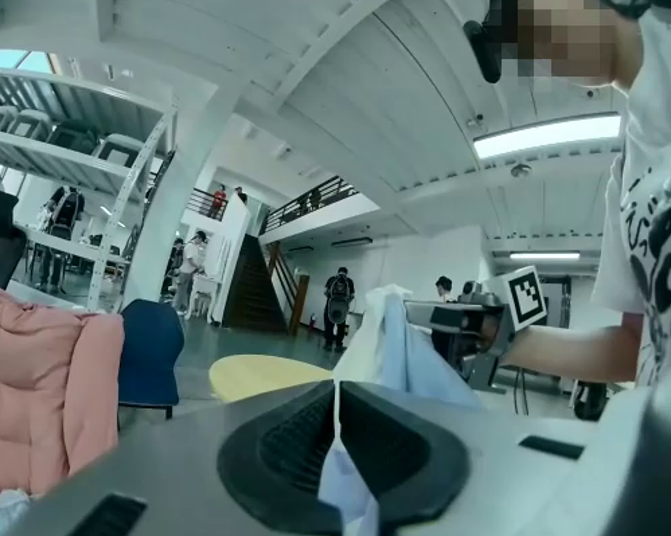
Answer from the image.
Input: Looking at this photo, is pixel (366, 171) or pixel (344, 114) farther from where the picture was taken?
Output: Pixel (366, 171) lies farther out.
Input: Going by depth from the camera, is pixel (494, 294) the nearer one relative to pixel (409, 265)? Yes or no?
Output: Yes.
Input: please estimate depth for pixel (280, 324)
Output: Depth: 4.25 meters.
